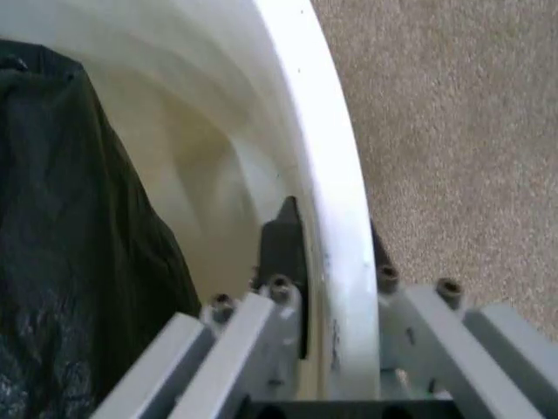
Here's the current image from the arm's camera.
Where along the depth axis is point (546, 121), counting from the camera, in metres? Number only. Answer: 0.290
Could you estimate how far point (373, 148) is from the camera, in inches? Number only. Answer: 12.5
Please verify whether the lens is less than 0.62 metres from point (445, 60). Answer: Yes
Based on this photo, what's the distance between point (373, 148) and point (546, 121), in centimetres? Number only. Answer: 17.4
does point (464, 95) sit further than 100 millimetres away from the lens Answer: Yes
